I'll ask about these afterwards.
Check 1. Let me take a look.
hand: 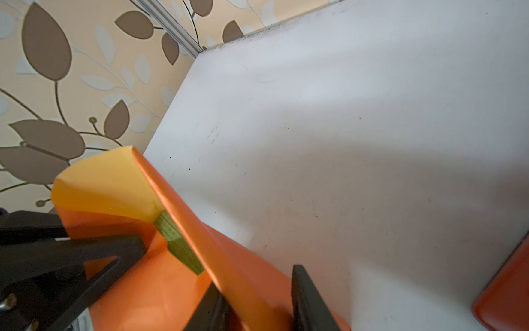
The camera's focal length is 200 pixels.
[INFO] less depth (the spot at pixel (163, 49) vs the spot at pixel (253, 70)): spot at pixel (253, 70)
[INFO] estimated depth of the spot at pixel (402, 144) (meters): 0.196
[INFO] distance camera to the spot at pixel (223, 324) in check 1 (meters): 0.071
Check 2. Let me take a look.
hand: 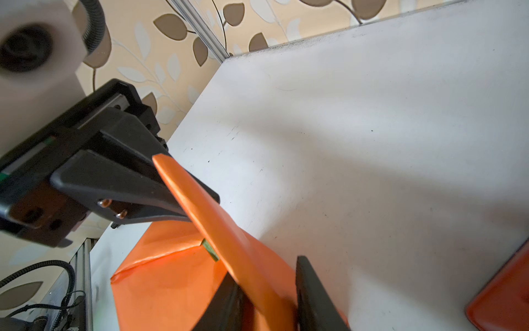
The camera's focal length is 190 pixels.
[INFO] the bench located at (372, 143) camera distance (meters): 0.228
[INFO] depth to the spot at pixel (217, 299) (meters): 0.066
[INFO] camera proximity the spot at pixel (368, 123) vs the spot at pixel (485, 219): spot at pixel (485, 219)
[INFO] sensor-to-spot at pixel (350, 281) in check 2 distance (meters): 0.176
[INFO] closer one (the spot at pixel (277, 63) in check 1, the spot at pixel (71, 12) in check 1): spot at pixel (277, 63) in check 1
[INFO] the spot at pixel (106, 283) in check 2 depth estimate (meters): 0.401
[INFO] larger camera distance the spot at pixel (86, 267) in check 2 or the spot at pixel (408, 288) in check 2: spot at pixel (86, 267) in check 2
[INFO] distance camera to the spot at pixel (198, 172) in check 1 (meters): 0.386
